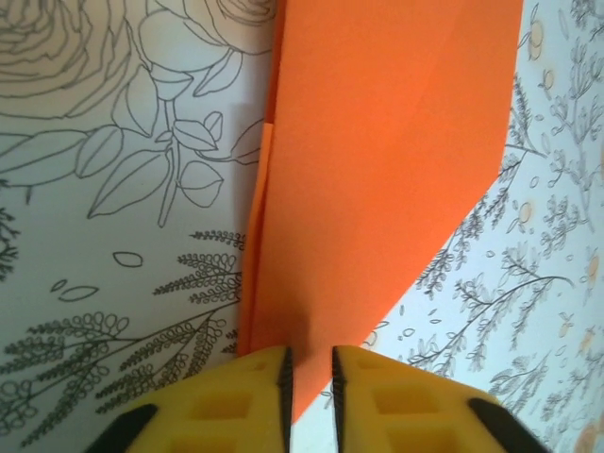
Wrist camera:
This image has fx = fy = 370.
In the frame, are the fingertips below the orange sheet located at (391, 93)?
yes
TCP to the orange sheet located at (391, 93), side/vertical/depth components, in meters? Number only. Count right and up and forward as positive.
(+0.021, +0.061, +0.036)
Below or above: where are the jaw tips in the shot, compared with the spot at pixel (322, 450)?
above
